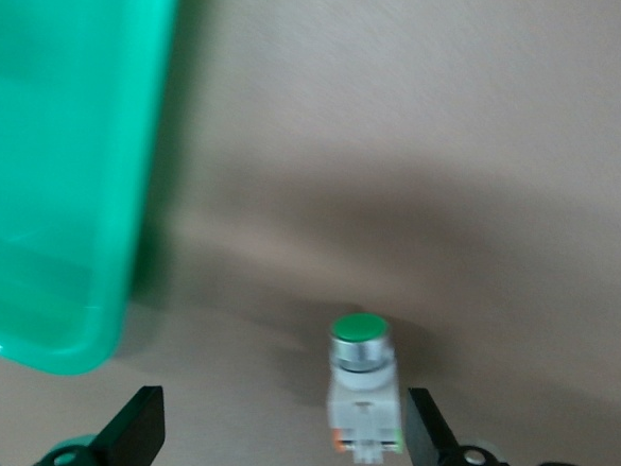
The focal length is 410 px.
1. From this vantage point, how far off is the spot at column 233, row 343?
22 cm
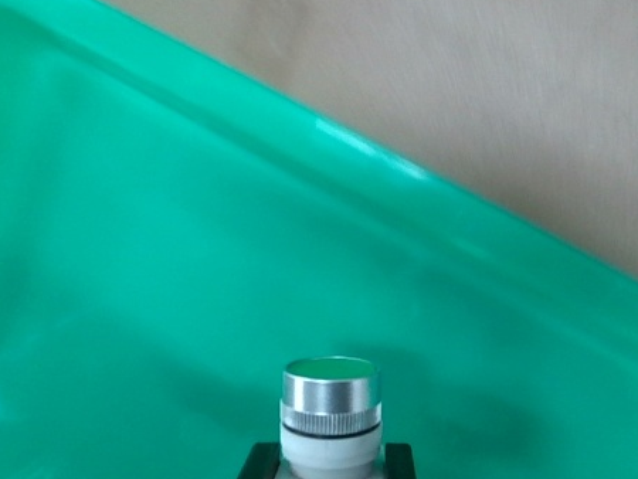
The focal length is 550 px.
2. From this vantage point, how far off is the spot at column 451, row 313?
19 cm
